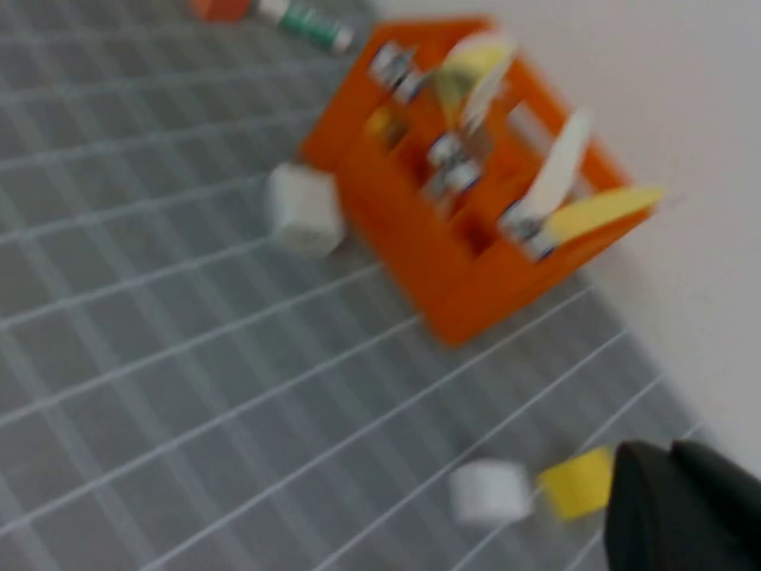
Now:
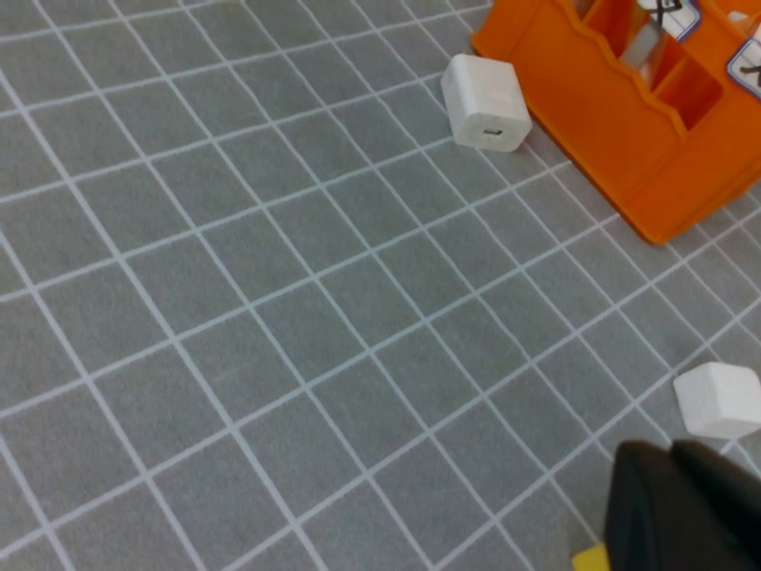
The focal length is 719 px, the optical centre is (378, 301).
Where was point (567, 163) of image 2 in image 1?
[381, 265]
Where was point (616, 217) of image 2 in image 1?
[417, 319]
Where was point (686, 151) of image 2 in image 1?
[471, 274]
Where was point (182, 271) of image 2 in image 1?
out of view
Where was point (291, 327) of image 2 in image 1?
[87, 425]
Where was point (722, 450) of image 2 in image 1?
[481, 539]
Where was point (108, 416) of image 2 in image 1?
out of view
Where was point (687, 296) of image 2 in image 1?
[470, 395]
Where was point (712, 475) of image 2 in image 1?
on the gripper
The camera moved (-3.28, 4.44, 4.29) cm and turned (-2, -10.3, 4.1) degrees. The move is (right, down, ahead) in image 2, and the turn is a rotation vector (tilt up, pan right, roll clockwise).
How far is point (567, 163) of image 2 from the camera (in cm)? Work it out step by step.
In image 1: (381, 265)
Lens distortion: small
Without the rotation = (381, 265) rotated by (2, 10.3, -4.1) degrees = (508, 234)
Disparity in y = 234 − 163 = 71 px
Pixels from centre = 234 − 301 = -67 px
Depth = (focal length × move down − pixels from centre × move ahead) ÷ disparity = (719 × 4.44 − (-67) × 4.29) ÷ 71 = (3192.36 − (-287.43)) ÷ 71 = 3479.79 ÷ 71 = 49.0 cm
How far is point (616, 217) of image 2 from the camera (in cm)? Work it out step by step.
In image 1: (417, 319)
Lens distortion: small
Without the rotation = (417, 319) rotated by (2, 10.3, -4.1) degrees = (550, 286)
Disparity in y = 286 − 217 = 69 px
Pixels from centre = 286 − 301 = -15 px
Depth = (focal length × move down − pixels from centre × move ahead) ÷ disparity = (719 × 4.44 − (-15) × 4.29) ÷ 69 = (3192.36 − (-64.35)) ÷ 69 = 3256.71 ÷ 69 = 47.2 cm
